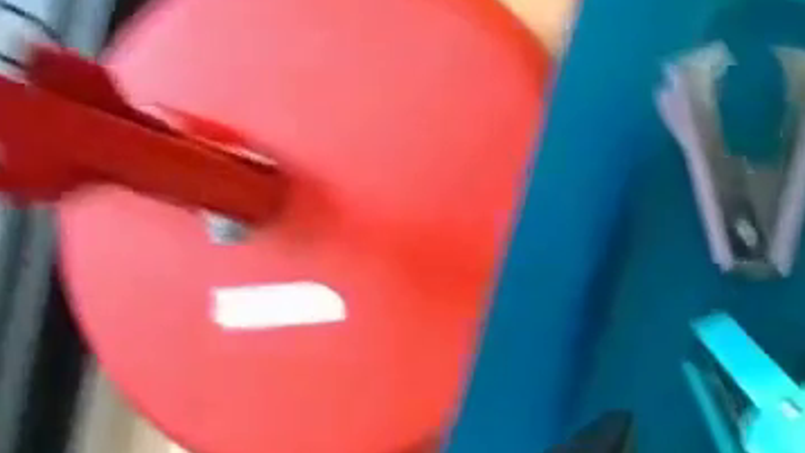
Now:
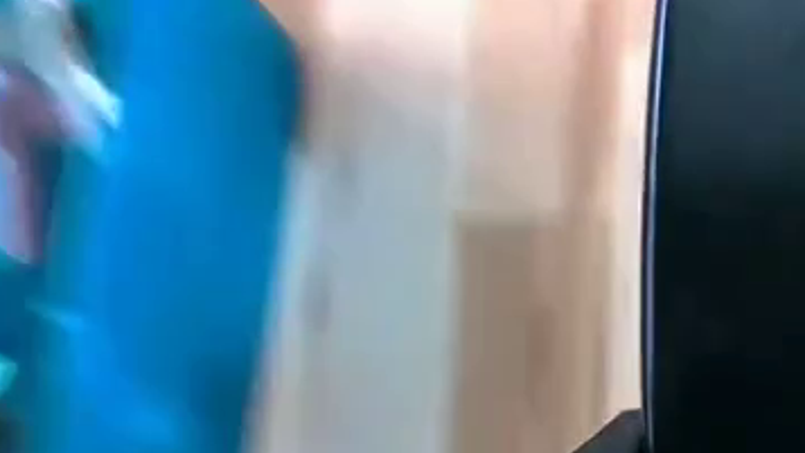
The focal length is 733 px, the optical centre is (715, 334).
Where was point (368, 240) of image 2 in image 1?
out of view
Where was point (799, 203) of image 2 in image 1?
moved
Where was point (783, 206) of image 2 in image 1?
moved
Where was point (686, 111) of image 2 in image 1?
moved
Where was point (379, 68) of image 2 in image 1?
out of view
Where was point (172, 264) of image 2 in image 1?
out of view
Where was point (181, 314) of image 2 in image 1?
out of view
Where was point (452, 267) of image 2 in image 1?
out of view
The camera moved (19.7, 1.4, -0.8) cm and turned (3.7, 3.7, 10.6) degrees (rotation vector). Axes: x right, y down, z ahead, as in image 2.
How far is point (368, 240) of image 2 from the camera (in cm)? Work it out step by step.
In image 1: out of view, so can't triangulate
Estimated depth ≈ 20.6 cm
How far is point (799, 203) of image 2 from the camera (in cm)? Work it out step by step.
In image 1: it moved, so can't triangulate
Estimated depth ≈ 7.8 cm
